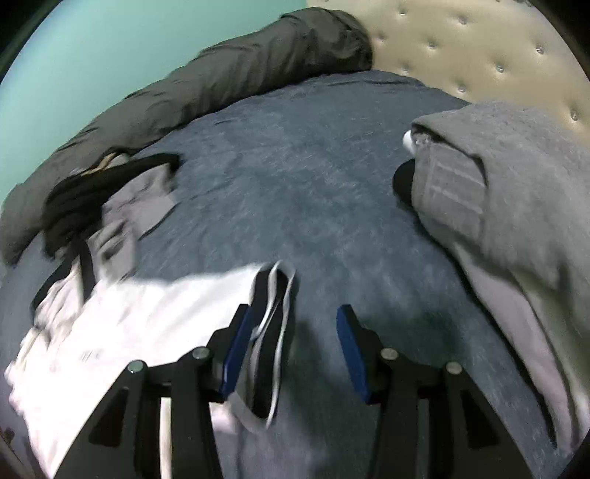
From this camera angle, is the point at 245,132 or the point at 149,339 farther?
the point at 245,132

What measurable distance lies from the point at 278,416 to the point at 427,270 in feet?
0.59

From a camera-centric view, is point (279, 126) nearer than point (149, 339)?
No

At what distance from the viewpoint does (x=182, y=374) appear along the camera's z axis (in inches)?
2.41

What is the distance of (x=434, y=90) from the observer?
0.39m

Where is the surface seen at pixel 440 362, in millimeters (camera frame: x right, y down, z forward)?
(115, 87, 135)

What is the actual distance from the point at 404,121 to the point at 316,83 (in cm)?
34.5

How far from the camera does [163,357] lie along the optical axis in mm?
169

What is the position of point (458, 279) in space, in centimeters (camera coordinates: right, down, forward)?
(15.2, 2.5, 16.9)

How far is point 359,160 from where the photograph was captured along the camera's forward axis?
0.960ft

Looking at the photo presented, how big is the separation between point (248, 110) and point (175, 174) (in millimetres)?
276

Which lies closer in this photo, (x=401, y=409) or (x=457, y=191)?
(x=401, y=409)

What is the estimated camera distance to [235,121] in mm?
482

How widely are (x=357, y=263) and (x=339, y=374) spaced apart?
101mm

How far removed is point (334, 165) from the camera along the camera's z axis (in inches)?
11.64

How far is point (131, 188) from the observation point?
1.032 ft

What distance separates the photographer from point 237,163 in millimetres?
353

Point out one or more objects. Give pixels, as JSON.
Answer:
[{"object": "tufted beige headboard", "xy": [479, 48]}]
